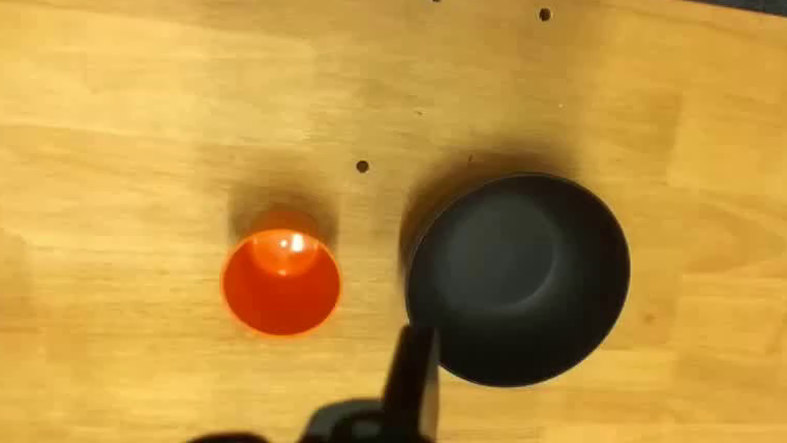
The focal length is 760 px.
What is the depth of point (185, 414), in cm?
60.3
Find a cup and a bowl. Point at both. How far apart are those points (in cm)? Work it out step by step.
Cup: at (280, 296), depth ≈ 57.3 cm
Bowl: at (527, 279), depth ≈ 61.8 cm
Gap across the image ≈ 18.8 cm
Depth gap = 61.8 - 57.3 = 4.5 cm
Total distance = √(gap across the image² + depth gap²) = √(18.8² + 4.5²) = 19.3 cm
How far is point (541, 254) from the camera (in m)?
0.613
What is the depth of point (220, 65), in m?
0.515
